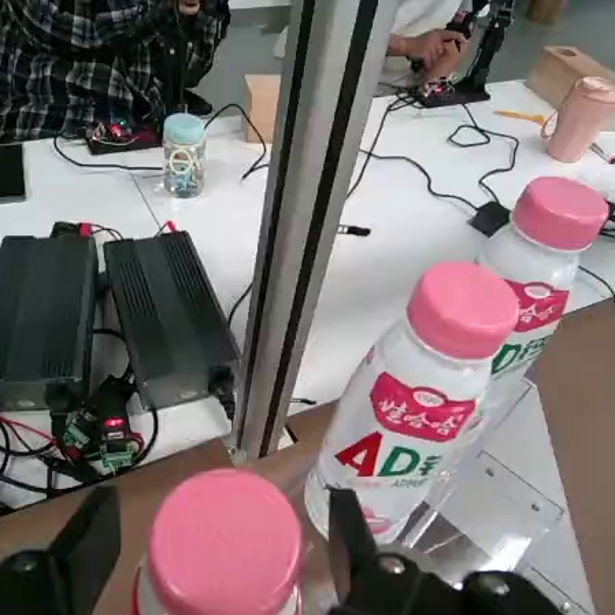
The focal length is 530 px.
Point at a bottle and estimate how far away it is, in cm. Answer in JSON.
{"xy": [414, 391], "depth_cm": 22.3}
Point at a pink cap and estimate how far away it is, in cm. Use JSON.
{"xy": [226, 530], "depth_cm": 13.4}
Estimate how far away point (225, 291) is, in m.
0.756
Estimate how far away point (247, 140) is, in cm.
103.8
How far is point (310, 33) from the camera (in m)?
0.263
